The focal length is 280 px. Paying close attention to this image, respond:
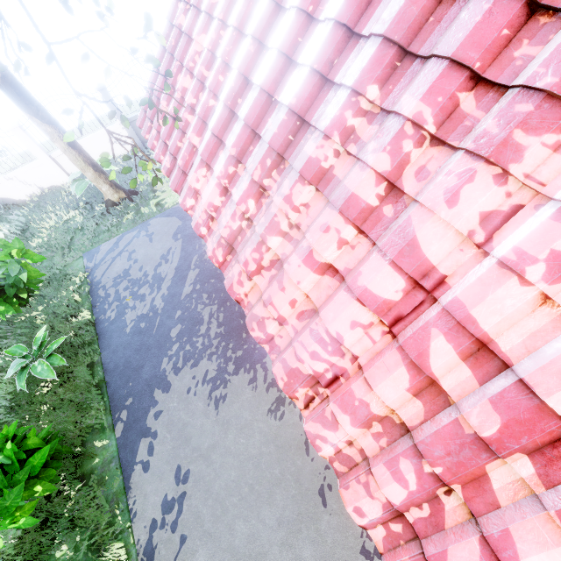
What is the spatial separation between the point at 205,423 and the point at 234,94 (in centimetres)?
607

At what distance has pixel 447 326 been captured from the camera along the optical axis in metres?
1.86

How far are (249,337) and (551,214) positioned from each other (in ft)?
19.7

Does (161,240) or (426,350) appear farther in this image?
(161,240)

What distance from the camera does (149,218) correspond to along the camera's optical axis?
9.92 meters

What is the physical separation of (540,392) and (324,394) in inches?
61.0

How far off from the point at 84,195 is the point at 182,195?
930 centimetres

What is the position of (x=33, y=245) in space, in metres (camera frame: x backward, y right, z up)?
(-10.05, -8.84, 1.24)

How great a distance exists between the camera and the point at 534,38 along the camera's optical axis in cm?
168

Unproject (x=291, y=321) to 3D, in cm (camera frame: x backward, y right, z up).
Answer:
(-292, 11, -42)

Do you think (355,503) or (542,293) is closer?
(542,293)

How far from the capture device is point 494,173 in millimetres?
1728

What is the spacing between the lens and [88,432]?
6.41 meters

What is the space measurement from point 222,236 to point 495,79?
301 cm

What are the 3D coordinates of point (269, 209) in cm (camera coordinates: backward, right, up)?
(-316, -12, 79)

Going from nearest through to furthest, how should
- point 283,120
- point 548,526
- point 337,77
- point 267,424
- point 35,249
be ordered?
point 548,526 < point 337,77 < point 283,120 < point 267,424 < point 35,249

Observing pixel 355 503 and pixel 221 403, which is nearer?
pixel 355 503

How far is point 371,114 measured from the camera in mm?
2410

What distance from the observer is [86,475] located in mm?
5945

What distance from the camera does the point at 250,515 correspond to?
5.05 metres

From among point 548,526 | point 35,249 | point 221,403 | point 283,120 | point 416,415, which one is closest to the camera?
point 548,526

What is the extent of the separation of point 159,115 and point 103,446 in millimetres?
7108

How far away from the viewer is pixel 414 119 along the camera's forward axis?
6.73 ft
